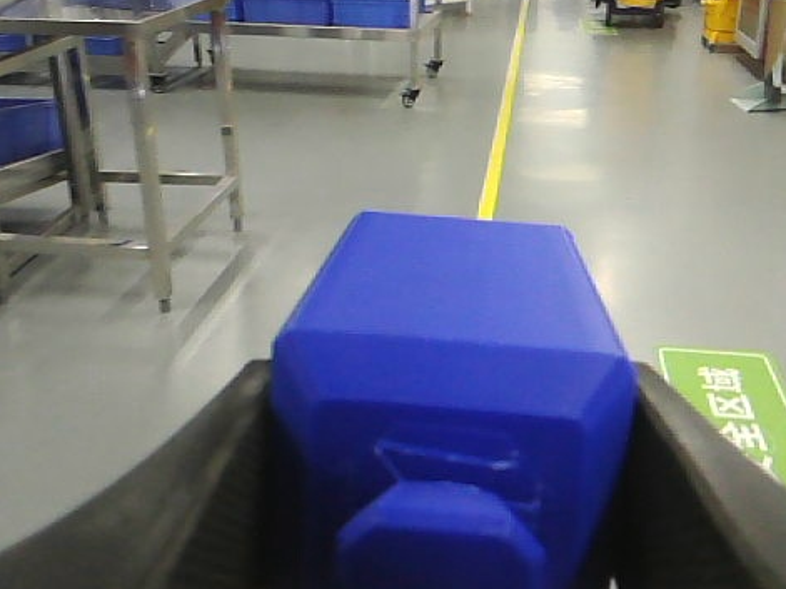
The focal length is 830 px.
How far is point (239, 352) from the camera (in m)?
2.053
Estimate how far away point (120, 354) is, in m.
2.041
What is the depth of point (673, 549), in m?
0.088
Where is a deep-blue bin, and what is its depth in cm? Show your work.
Pixel: (449, 351)
Opposite edges: (275, 418), (629, 423)
Size in the image = √((629 - 275)² + (423 - 418)²) = 354 px
True size ≈ 4.3 cm
Distance from the camera = focal length × true size / size in the image = 830 × 4.3 / 354 = 10.1 cm
